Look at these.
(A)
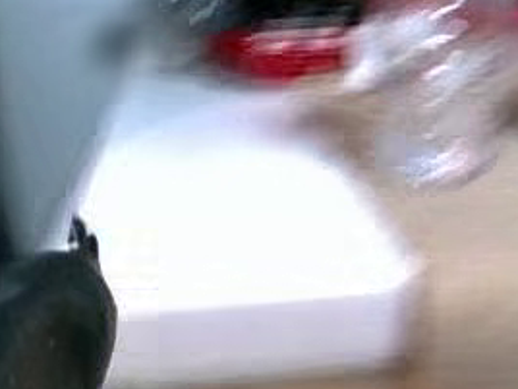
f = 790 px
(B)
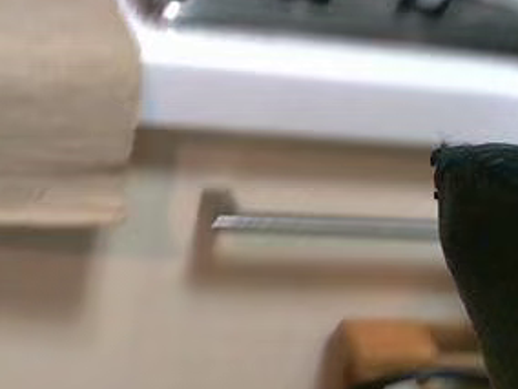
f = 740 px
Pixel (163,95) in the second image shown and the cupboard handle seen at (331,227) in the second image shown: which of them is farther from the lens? the cupboard handle seen at (331,227) in the second image shown
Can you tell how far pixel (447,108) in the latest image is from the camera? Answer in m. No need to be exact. 0.40 m
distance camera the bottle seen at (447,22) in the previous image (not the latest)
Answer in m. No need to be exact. 0.34 m
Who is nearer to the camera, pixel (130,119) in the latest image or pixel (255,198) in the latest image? pixel (130,119) in the latest image
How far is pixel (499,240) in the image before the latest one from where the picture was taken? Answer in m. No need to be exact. 0.31 m
